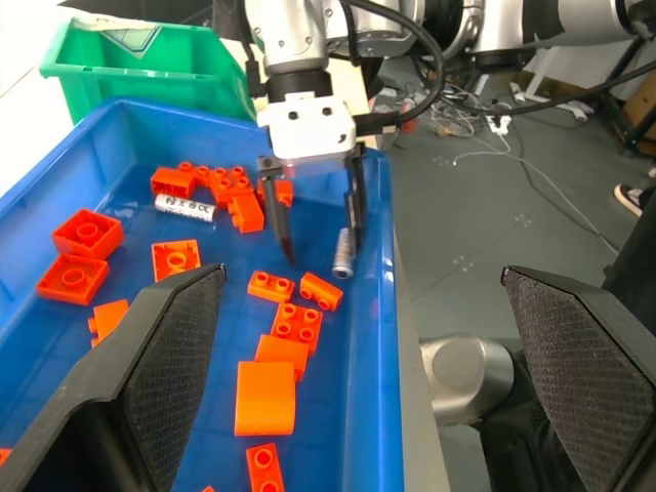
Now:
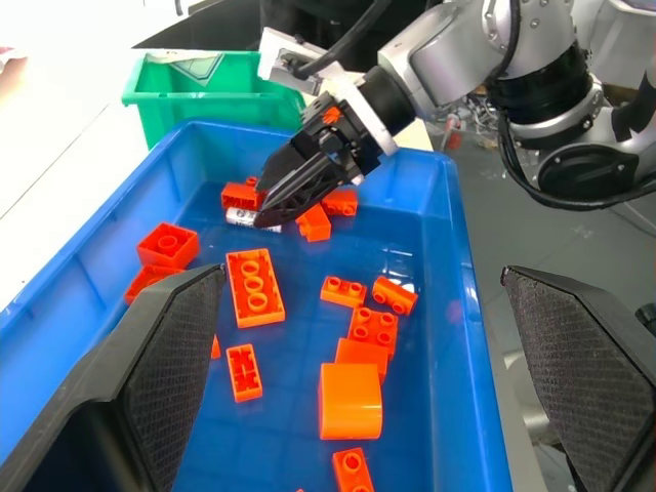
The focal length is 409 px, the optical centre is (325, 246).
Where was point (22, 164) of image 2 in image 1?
out of view
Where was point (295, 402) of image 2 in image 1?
[212, 398]
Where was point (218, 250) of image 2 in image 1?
[144, 240]
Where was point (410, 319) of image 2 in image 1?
[335, 315]
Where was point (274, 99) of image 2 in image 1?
[211, 82]
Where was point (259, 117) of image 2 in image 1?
[195, 100]
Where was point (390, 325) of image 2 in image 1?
[313, 321]
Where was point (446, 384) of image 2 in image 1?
[360, 382]
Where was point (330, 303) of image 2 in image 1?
[256, 298]
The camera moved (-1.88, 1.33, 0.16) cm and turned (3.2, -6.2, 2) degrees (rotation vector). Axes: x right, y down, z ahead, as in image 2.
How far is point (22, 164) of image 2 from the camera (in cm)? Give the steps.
Same point in image 1: out of view, so can't triangulate
Depth ≈ 39.5 cm
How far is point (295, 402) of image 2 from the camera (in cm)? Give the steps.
Same point in image 1: (212, 398)
Lens distortion: small
With the camera's turn undone = (212, 398) rotated by (-3.2, 6.2, -2) degrees = (262, 424)
Shift in x = 262 - 295 = -33 px
Pixels from centre = 262 - 325 = -63 px
Depth = (focal length × move right - pixels from centre × move ahead) / shift = (409 × (-1.88) - (-63) × 0.16) / (-33) = (-768.92 - (-10.08)) / (-33) = -758.84 / (-33) = 23.0 cm
